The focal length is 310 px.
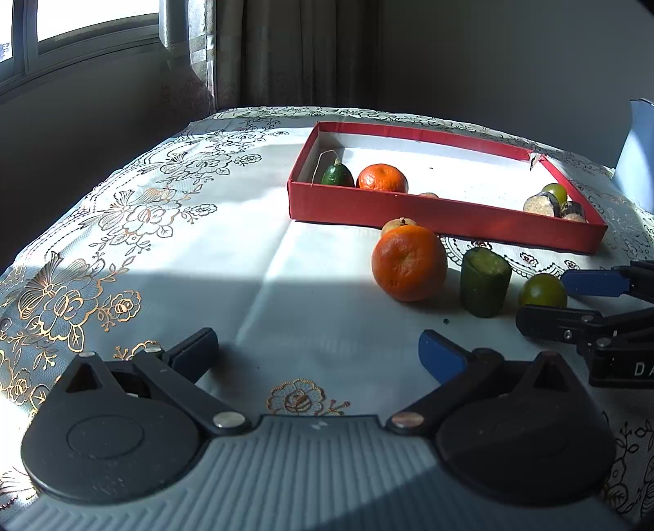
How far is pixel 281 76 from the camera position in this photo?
2.339ft

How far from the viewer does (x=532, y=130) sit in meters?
1.003

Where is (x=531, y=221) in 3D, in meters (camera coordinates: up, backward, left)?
(0.031, -0.207, -0.176)

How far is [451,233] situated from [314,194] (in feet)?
0.377

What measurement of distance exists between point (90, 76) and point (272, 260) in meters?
0.721

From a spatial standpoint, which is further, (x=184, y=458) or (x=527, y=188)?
(x=527, y=188)

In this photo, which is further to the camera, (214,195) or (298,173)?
(214,195)

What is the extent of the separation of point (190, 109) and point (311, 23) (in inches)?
17.48

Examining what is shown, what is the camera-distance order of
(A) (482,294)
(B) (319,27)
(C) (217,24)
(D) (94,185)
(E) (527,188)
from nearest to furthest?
1. (A) (482,294)
2. (E) (527,188)
3. (C) (217,24)
4. (D) (94,185)
5. (B) (319,27)

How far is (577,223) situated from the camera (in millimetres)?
198

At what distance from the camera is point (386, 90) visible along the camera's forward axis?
3.864ft

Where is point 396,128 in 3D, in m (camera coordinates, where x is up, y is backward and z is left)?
(0.169, -0.359, -0.099)

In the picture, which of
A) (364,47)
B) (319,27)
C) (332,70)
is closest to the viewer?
(319,27)

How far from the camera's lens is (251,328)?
16.1 cm

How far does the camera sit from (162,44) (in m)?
0.544

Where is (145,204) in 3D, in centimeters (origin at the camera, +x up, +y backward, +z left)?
(5.4, -26.7, 17.4)

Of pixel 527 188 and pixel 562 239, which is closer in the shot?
pixel 562 239

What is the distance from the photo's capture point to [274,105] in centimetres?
71.9

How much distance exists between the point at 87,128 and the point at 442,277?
0.787m

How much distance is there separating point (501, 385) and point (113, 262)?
0.836 feet

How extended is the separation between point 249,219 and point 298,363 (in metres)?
0.140

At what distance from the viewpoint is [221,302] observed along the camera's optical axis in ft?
0.575

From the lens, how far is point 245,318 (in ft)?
0.547
